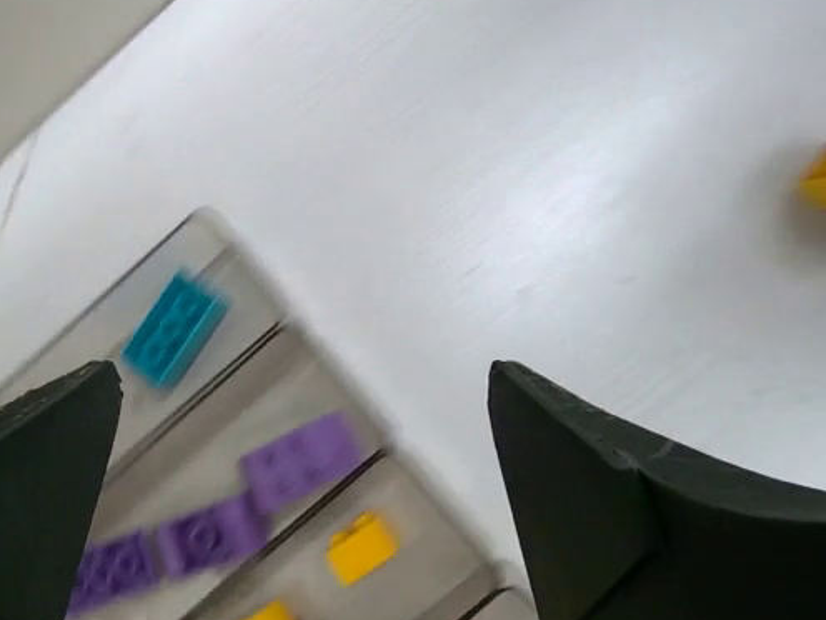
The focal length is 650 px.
The gripper's remaining advance to be level with the purple lego at pixel (x=317, y=454) is 0.067 m.
Only counting the approach direction, the teal plastic brick at pixel (x=162, y=349) is forward of the fingertip plane by 0.139 m.
In the gripper's forward direction, the gap from the tips to the small purple plastic brick at pixel (x=117, y=569) measures 0.031 m.
